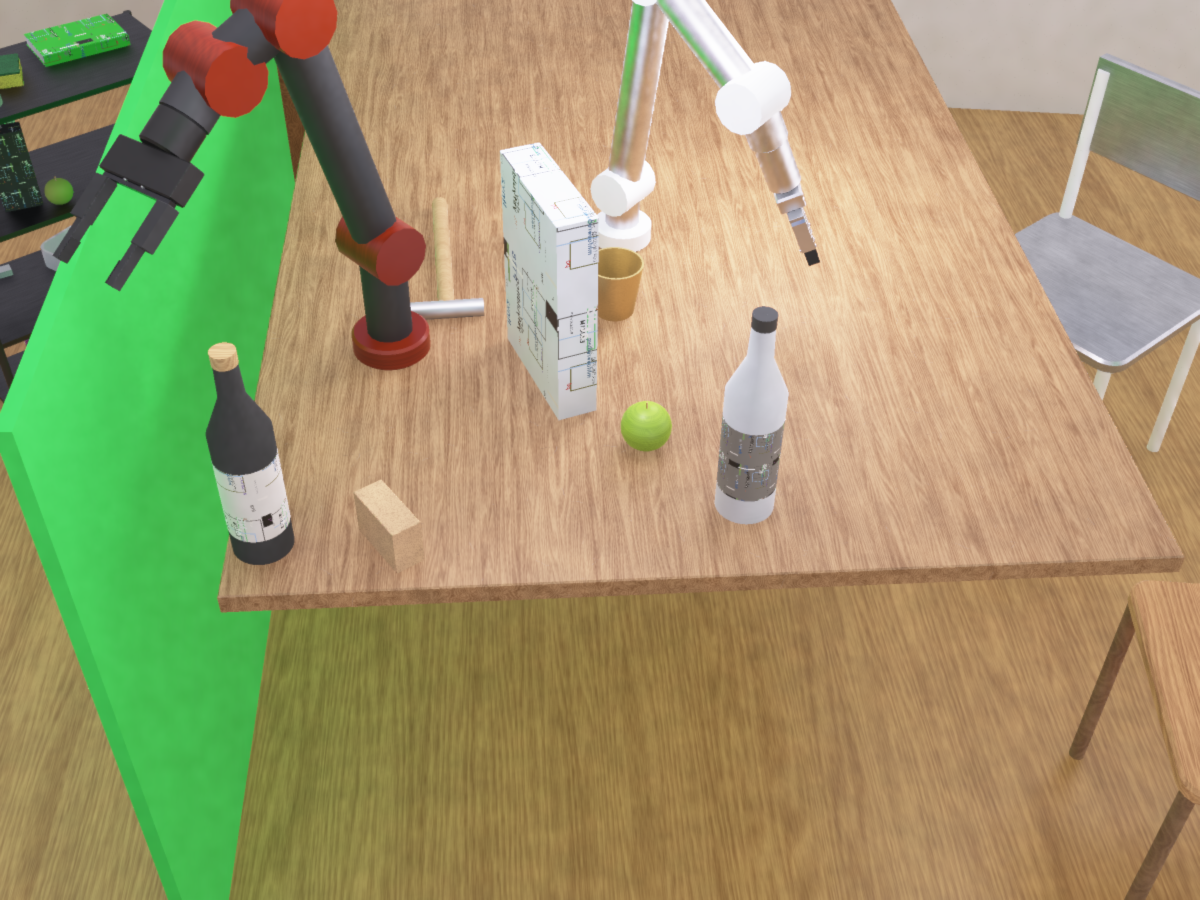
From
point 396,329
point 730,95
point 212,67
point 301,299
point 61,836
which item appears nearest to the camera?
point 212,67

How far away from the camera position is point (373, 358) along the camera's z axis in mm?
1957

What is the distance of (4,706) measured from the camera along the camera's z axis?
2.679 meters

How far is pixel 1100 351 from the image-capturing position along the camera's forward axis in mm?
2805

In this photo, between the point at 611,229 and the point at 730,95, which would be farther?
the point at 611,229

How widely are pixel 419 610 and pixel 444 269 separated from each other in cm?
98.4

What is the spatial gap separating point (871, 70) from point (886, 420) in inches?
41.60

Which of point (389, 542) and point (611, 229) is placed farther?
point (611, 229)

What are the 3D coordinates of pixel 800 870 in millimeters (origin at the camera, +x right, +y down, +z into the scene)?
(354, 742, 2432)

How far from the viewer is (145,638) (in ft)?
6.296

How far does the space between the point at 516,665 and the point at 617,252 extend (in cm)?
103.2

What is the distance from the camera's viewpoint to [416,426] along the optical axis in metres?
1.881

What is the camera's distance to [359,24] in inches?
110.66

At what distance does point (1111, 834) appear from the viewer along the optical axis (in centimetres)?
249.3

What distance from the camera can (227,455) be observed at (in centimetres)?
156.6

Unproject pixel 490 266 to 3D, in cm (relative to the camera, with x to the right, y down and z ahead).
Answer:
(-17.2, -28.9, 216.9)

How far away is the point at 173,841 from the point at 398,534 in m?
0.727
